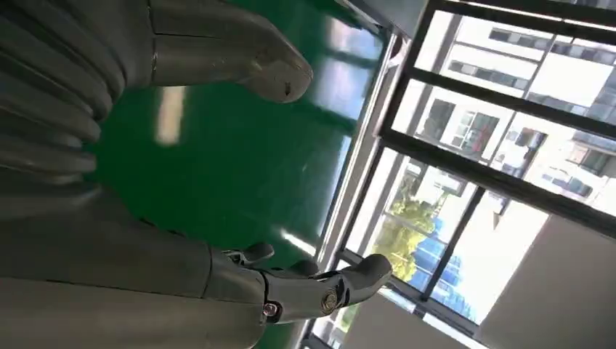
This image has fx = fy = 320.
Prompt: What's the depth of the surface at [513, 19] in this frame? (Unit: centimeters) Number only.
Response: 294.7

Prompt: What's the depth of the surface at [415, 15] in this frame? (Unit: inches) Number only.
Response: 25.9

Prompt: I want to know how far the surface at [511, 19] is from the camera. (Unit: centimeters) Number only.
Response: 295.3

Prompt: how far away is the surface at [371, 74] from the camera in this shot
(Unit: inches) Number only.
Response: 30.1

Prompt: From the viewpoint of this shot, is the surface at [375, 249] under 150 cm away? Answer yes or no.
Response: no

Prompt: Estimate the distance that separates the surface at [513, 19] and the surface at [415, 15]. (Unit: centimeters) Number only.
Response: 308.9

